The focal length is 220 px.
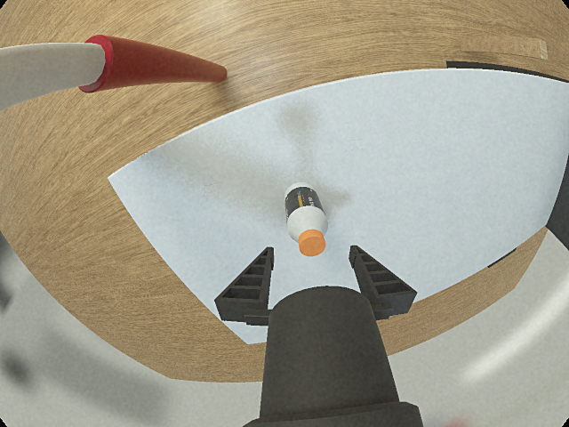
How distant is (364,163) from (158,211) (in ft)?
1.13

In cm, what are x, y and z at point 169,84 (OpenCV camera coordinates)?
(-58.9, -66.2, 86.9)

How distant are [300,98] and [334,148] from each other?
8.5cm

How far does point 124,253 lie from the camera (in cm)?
147.9

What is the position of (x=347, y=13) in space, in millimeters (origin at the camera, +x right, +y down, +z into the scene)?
(308, -981, 719)

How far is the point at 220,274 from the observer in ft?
1.38

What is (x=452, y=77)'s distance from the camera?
224mm

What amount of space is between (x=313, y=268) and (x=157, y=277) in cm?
174.7

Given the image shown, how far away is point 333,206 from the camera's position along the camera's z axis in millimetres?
345

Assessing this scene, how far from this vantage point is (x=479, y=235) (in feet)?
1.38

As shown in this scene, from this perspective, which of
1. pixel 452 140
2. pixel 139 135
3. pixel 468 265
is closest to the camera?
pixel 452 140

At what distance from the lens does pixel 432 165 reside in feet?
1.02

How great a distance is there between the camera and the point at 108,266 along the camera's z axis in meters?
1.56

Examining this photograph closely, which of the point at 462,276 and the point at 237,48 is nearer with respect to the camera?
the point at 462,276

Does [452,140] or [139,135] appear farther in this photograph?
[139,135]

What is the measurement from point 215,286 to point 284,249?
0.609 feet

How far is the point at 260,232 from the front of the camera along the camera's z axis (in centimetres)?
36.6
